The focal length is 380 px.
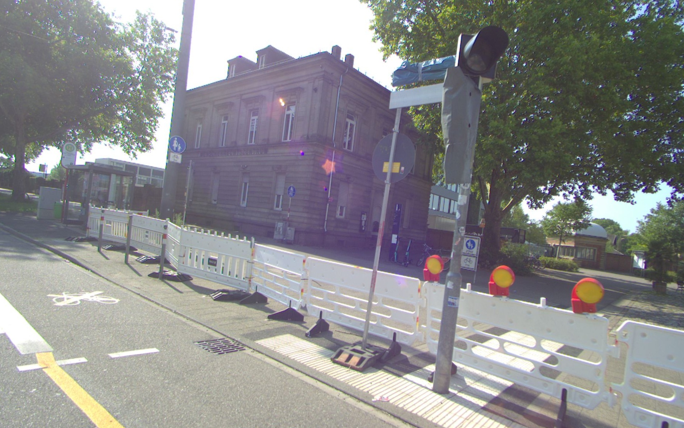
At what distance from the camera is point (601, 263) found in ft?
133

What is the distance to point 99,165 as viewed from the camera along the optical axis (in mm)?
17691

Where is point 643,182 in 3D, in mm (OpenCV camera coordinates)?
(18349, -1830, 22857)

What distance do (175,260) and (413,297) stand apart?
636cm

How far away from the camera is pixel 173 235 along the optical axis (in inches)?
365

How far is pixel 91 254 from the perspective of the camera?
969cm

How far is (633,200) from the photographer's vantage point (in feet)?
81.3

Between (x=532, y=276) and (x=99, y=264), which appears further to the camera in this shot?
(x=532, y=276)

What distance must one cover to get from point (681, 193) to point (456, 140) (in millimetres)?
25134

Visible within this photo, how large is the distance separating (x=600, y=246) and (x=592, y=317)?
4558cm

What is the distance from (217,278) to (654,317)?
43.2 ft

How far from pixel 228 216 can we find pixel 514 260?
1806 cm

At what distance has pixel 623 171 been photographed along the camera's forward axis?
23.8 m

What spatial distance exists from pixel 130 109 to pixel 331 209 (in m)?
21.6

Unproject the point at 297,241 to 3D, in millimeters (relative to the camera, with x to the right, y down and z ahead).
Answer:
(-2418, 1456, 20406)

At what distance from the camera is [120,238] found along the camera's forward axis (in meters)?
11.6

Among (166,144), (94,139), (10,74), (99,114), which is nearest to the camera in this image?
(166,144)

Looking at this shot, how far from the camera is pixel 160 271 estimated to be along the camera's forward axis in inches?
349

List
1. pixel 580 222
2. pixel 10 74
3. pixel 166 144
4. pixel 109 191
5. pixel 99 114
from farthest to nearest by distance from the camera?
1. pixel 580 222
2. pixel 99 114
3. pixel 10 74
4. pixel 109 191
5. pixel 166 144

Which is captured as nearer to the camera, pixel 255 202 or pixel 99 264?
pixel 99 264

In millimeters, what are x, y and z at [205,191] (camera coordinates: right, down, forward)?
(-9736, -1495, 27320)

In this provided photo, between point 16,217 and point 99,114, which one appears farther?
point 99,114

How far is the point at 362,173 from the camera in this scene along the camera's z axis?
76.4 feet
